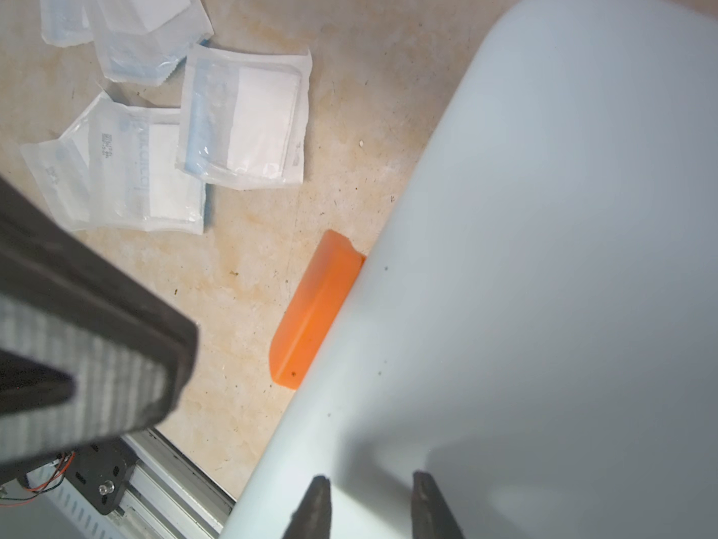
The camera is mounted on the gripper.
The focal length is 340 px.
Input: Length of the orange handle at pixel (x=327, y=283) (longest side)? Answer in a sentence.
Output: The true length of the orange handle at pixel (x=327, y=283), not its pixel size, is 1.9in.
Input: Depth of the orange handle at pixel (x=327, y=283) from the viewer? Answer in a sentence.
Output: From the viewpoint of this photo, the orange handle at pixel (x=327, y=283) is 4.0in away.
Input: The orange handle at pixel (x=327, y=283) — how wide is it in reality? Answer in a sentence.
Output: The span of the orange handle at pixel (x=327, y=283) from edge to edge is 0.6in.
